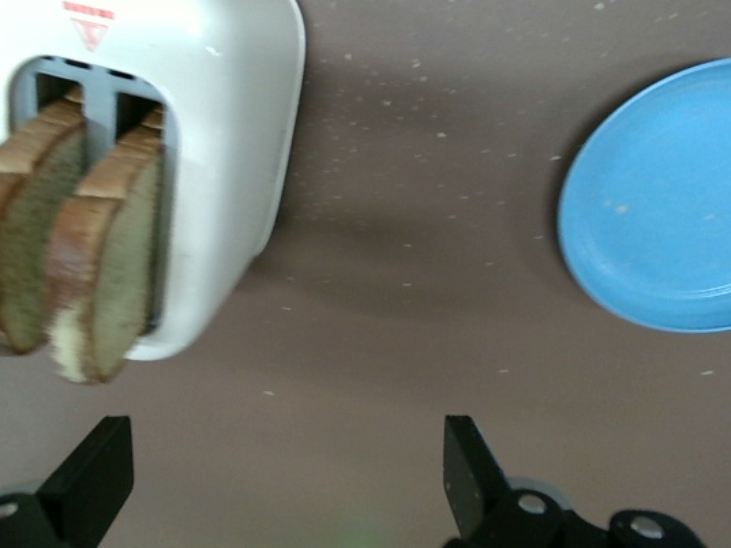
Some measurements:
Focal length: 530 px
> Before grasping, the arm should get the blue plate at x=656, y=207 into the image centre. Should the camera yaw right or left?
right
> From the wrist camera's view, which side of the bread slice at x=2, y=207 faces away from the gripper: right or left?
left
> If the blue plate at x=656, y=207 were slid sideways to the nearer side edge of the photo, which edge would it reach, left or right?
right
